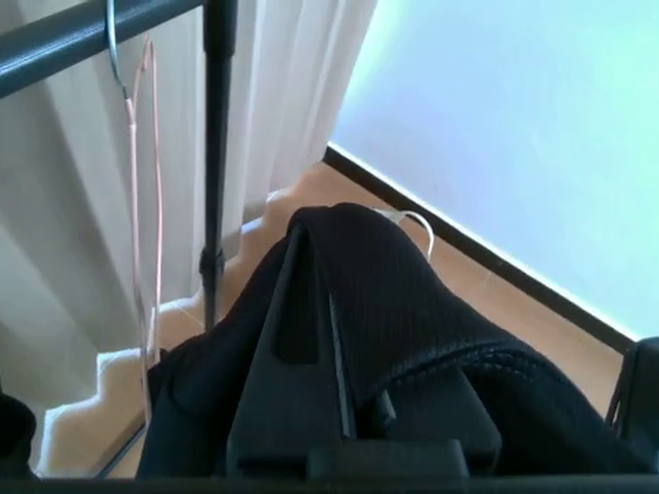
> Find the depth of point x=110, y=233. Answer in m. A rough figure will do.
0.8
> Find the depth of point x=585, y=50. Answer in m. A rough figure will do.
1.0
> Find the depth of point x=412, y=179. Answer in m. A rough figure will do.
1.5
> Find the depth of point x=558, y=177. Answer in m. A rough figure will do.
1.2
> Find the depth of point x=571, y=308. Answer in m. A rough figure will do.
1.5
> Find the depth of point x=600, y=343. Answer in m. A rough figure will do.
1.5
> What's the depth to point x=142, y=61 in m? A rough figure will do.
0.5
